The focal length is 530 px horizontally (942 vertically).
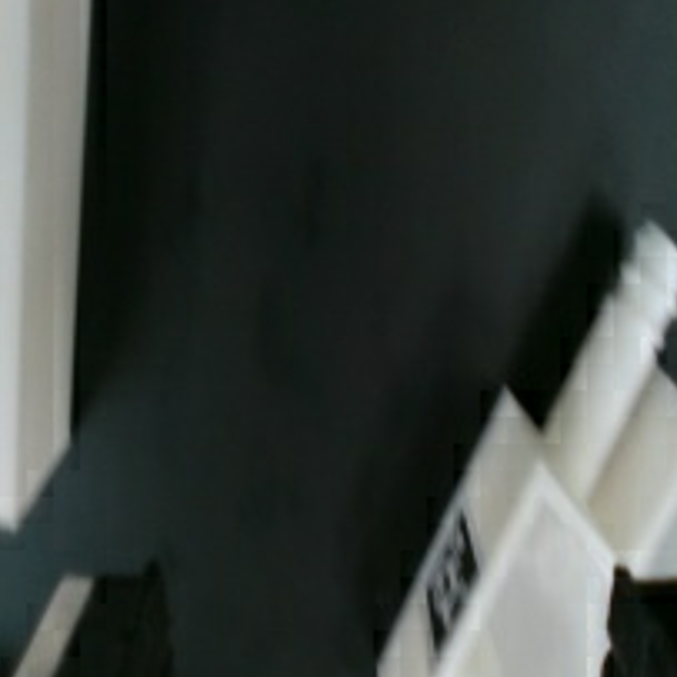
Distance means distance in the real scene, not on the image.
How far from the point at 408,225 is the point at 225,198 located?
5.5 cm

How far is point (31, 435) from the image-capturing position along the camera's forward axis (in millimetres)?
147

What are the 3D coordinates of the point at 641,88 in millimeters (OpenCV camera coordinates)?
(88, -41, 150)

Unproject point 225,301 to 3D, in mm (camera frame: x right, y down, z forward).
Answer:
(-35, -6, 162)

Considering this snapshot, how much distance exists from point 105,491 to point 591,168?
6.37 inches

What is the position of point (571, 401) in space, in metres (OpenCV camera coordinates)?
(0.067, 0.010, 0.151)

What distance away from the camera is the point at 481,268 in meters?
0.160

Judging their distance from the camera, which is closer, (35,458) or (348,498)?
(35,458)

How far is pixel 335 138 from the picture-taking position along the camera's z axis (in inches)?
6.04

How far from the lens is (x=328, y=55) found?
0.149m

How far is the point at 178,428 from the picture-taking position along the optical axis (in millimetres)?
169

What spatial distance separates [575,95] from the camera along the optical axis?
0.151 metres

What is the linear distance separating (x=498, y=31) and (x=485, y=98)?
0.011 metres

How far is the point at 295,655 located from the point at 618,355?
11.6cm

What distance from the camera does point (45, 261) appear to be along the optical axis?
14.3 cm

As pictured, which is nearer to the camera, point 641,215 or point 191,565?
point 641,215

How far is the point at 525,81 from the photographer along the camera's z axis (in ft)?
0.493

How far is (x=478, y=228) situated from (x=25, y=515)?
6.08 inches

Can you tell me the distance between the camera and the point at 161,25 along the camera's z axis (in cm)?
14.9

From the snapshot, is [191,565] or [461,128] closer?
[461,128]

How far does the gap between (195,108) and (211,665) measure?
0.105 meters
